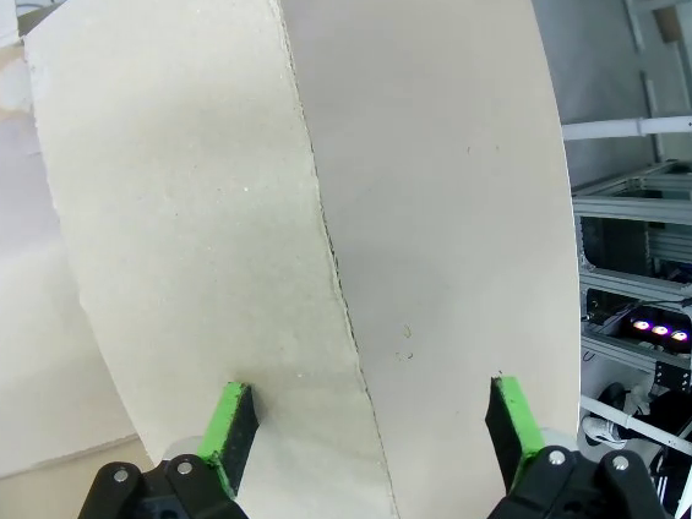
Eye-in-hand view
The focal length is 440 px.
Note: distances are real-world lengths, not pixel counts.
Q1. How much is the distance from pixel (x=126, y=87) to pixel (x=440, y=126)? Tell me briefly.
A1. I get 26.9 cm.

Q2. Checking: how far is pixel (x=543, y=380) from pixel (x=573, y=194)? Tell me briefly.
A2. roughly 133.6 cm

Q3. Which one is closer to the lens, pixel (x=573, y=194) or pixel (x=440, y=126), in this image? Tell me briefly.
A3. Pixel (x=440, y=126), by the look of it.

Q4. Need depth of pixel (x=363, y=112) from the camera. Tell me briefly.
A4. Approximately 31.3 cm.

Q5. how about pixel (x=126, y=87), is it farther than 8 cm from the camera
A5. yep

